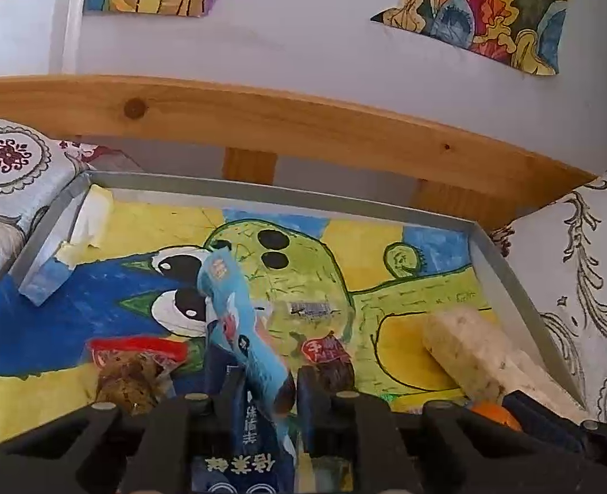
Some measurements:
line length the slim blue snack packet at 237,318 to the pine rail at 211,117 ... 26 centimetres
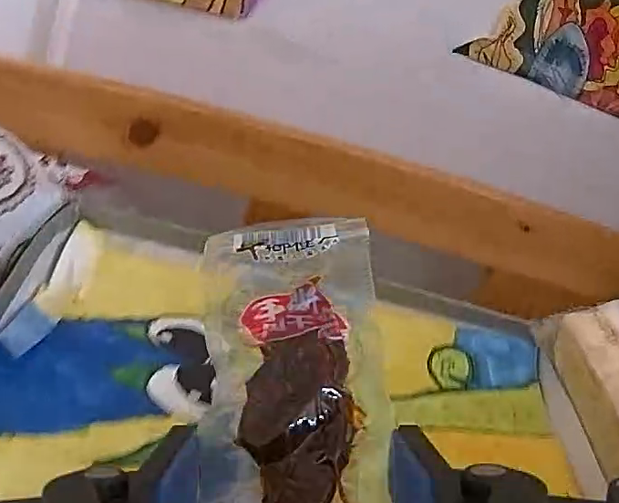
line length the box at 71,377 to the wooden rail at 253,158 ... 20 centimetres
